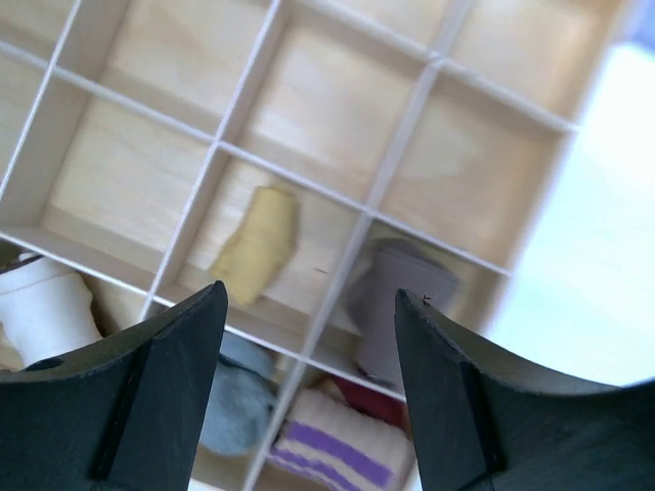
Question: How far is the socks @ <256, 246> from my fingertips (centimetres)? Number only.
Answer: 15.0

